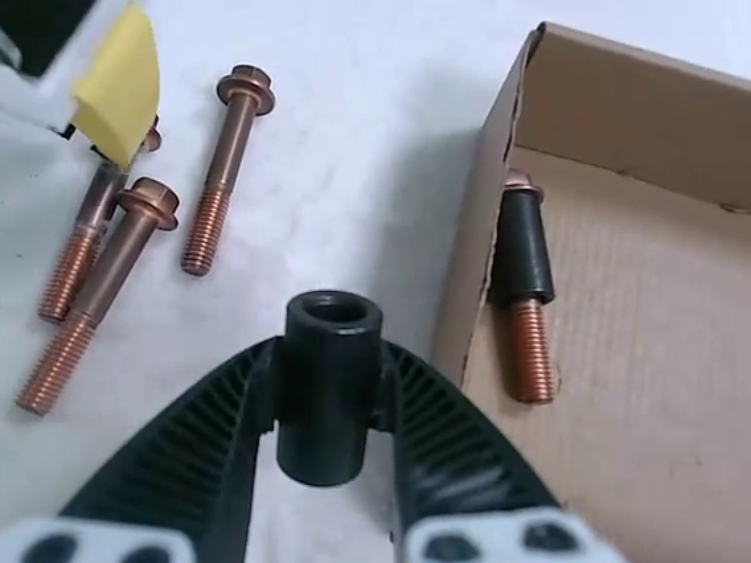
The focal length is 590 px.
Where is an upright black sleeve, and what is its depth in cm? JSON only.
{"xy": [329, 382], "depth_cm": 11.8}
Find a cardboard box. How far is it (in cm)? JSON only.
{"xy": [620, 98], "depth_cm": 19.2}
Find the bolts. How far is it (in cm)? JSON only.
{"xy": [221, 171], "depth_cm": 20.2}
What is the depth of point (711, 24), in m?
0.287
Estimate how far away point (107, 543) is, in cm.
7.4
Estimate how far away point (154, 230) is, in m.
0.193
